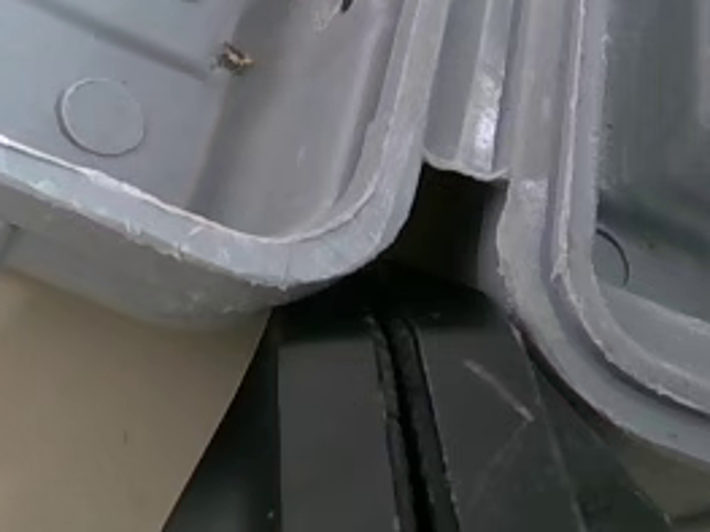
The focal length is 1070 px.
[INFO] the spot at pixel x=360, y=371 z-depth: 7.2 cm.
[INFO] the spot at pixel x=379, y=12 z-depth: 8.9 cm.
[INFO] depth to the spot at pixel x=371, y=328: 7.7 cm.
